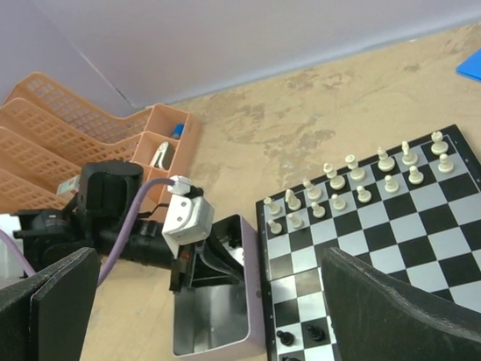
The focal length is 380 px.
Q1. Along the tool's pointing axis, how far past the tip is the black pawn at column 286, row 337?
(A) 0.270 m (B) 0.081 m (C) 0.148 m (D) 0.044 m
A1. (B) 0.081 m

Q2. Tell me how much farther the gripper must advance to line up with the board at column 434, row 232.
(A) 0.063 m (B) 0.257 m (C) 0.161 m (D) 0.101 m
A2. (C) 0.161 m

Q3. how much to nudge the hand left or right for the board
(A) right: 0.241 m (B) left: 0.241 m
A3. (A) right: 0.241 m

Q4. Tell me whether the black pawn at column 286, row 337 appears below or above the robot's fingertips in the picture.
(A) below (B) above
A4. (A) below

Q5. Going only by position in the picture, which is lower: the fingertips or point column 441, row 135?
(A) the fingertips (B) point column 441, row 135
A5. (A) the fingertips

